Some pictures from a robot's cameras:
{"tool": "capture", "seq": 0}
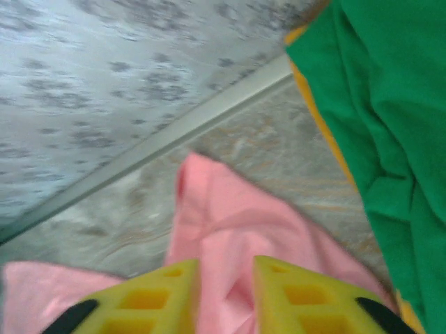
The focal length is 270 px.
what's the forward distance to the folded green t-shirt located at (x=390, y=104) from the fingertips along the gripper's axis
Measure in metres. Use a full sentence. Depth-wise, along the approach, the folded green t-shirt located at (x=390, y=104) lies in front of the fingers by 0.057 meters.
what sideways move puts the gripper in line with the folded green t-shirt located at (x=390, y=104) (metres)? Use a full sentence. The sideways correction needed to align the end effector with the folded green t-shirt located at (x=390, y=104) is 0.077 meters to the right.
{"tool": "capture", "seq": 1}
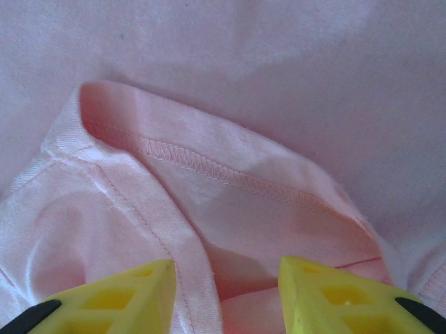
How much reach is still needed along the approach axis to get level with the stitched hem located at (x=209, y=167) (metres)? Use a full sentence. Ignoring sideways offset, the stitched hem located at (x=209, y=167) is ahead of the fingertips along the gripper's pointing direction by 0.025 meters.
